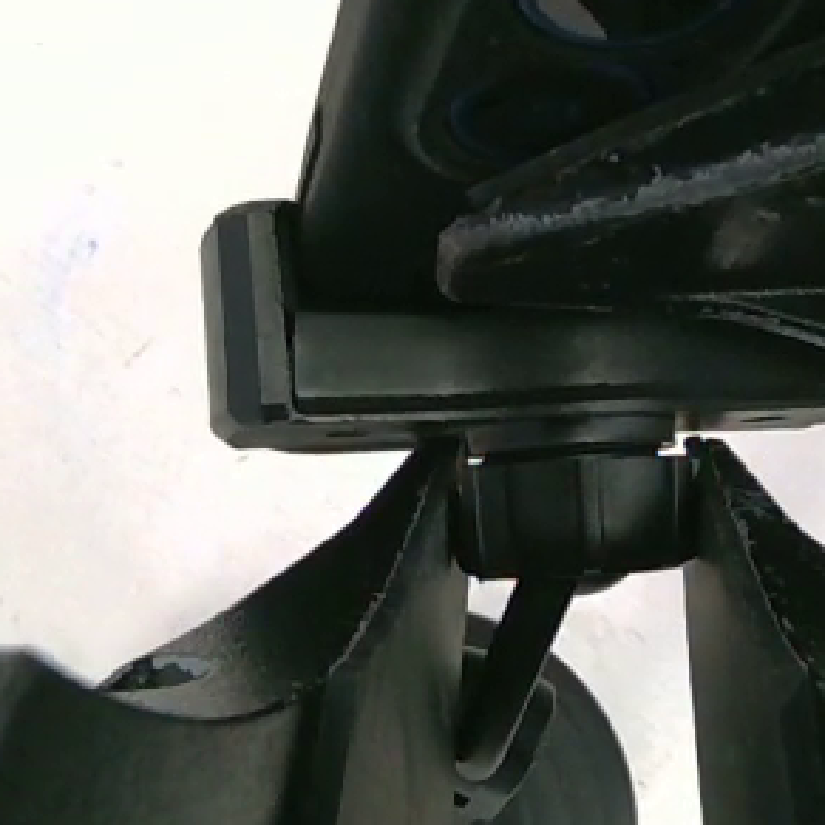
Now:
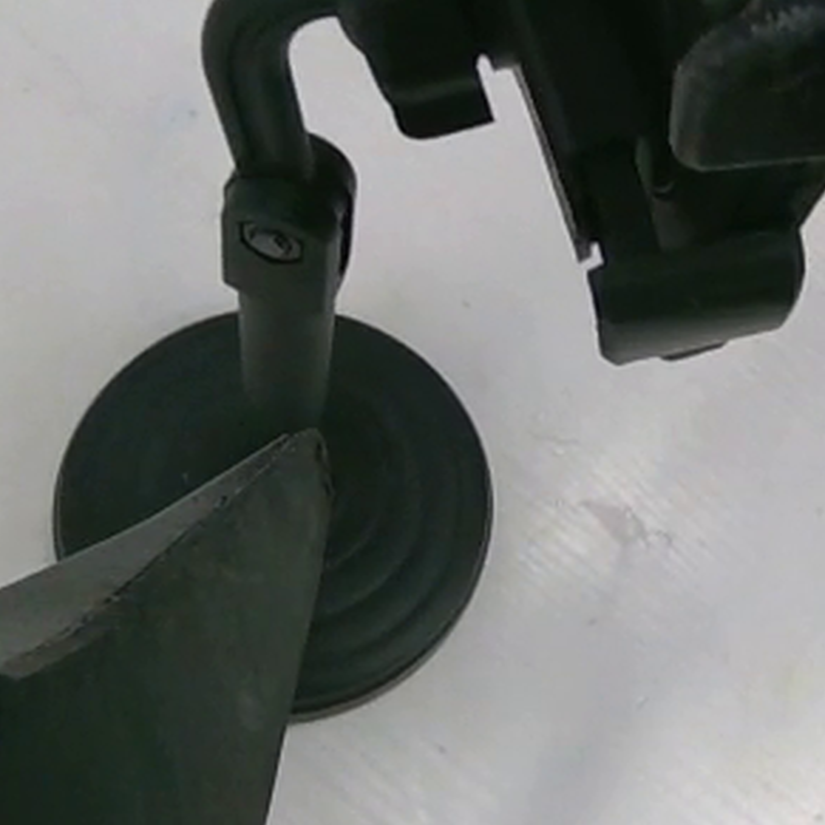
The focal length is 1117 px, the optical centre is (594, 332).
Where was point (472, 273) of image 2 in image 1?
hidden
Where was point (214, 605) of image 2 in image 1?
on the gripper
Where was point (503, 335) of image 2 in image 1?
hidden
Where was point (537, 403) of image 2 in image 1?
hidden
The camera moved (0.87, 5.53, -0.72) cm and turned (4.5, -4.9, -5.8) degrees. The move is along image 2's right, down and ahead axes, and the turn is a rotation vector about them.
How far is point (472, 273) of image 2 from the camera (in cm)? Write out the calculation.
Match in image 1: hidden, so can't triangulate
Depth ≈ 34.5 cm
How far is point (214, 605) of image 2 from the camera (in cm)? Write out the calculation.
Match in image 1: it moves with the camera, so can't triangulate
Depth ≈ 10.7 cm
